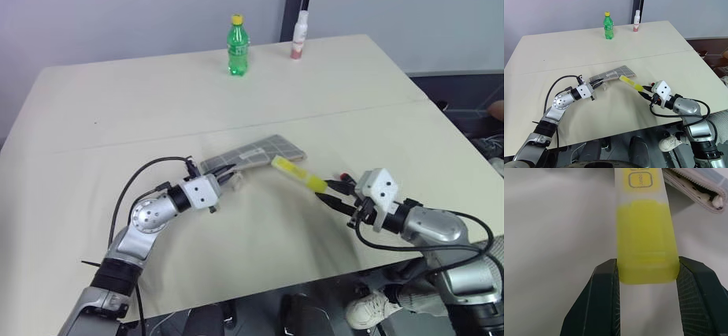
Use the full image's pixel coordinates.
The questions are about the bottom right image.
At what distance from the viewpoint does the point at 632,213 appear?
3.90 inches

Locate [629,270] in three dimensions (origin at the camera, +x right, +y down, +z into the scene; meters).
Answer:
(0.005, 0.007, 0.089)

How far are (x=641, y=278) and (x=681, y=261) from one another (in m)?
0.02

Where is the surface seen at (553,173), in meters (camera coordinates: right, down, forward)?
(-0.057, -0.072, 0.214)

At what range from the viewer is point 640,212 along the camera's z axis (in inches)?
3.90

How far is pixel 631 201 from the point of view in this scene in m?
0.10

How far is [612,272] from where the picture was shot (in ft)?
0.26

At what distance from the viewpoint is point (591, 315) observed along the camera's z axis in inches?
2.52

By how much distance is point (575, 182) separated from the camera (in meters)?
0.21

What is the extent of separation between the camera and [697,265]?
81 mm

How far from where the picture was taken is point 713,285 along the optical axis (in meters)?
0.07

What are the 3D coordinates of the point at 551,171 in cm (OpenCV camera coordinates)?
(-5.9, -7.4, 21.6)

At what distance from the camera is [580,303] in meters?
0.07

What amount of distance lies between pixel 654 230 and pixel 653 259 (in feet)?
0.04
